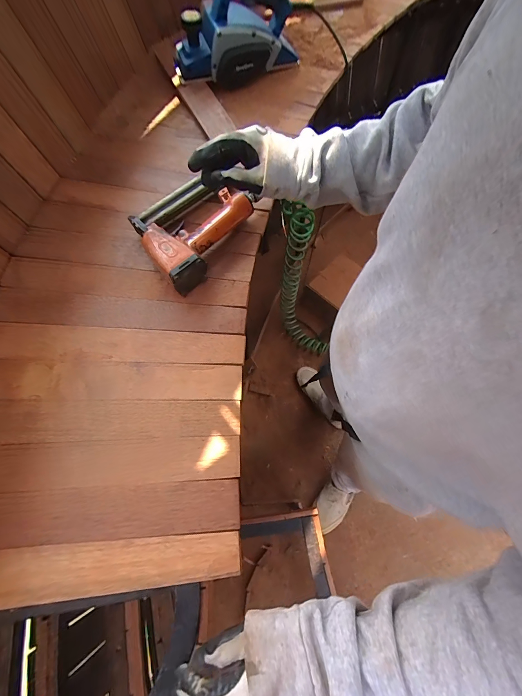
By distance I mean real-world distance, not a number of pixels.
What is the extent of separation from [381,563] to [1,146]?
4.777 ft

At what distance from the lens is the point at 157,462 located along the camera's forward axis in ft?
1.376

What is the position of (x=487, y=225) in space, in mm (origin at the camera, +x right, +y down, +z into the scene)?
(129, -70, 179)

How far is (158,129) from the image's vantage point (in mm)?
676

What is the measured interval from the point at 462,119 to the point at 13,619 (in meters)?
0.649

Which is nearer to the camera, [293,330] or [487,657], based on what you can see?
[487,657]

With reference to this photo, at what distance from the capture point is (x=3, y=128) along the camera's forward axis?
520 mm

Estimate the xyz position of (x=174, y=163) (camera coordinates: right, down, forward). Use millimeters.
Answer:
(-173, -370, 627)

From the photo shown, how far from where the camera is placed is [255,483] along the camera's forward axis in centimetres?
113.1

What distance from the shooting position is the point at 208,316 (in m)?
0.500

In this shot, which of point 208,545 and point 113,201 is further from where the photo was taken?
point 113,201

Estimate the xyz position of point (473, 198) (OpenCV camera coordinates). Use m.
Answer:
(0.128, -0.090, 0.188)

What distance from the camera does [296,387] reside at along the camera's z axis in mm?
1338

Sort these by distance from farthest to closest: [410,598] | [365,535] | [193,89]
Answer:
[365,535], [193,89], [410,598]

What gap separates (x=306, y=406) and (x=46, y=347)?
1005mm

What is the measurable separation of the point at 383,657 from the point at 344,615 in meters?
0.041

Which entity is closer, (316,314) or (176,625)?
(176,625)

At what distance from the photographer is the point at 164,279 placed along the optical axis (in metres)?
0.527

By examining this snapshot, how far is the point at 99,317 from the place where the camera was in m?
0.503

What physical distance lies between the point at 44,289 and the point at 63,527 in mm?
369

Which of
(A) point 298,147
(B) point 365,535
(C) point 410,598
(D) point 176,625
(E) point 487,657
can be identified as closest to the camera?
(E) point 487,657

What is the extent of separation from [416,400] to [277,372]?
42.81 inches

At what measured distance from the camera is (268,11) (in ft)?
2.485
